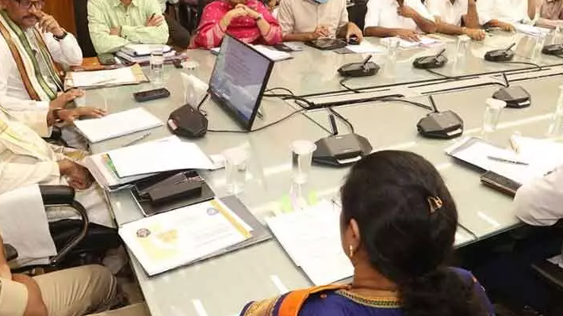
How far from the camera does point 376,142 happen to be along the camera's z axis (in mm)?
1821

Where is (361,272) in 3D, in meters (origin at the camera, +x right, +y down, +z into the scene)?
(0.13, 0.20, 0.80)

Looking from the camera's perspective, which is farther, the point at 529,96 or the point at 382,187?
the point at 529,96

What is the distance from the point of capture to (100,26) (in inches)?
117

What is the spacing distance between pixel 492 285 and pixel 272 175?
0.84 meters

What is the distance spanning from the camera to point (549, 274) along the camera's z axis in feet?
4.40

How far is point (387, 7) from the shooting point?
3753mm

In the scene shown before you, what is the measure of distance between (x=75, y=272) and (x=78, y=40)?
223cm

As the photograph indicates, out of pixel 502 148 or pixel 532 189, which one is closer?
pixel 532 189

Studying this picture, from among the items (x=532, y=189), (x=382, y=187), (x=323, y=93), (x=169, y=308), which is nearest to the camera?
(x=382, y=187)

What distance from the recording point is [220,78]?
2.04 meters

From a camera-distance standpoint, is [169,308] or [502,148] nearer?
[169,308]

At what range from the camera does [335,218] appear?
1314 millimetres

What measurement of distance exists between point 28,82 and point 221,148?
3.91 feet

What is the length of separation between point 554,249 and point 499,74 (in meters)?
1.38

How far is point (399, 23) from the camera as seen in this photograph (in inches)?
149

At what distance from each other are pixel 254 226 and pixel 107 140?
77 centimetres

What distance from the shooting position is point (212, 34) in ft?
9.62

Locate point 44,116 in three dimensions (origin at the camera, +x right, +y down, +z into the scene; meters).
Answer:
(-1.03, -0.18, 1.96)

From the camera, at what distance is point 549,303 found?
150 cm

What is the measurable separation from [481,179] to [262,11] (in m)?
2.01

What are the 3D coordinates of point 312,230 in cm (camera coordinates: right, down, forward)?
(8, 19, 125)

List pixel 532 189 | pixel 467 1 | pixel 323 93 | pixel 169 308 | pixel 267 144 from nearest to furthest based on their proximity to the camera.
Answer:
pixel 169 308
pixel 532 189
pixel 267 144
pixel 323 93
pixel 467 1
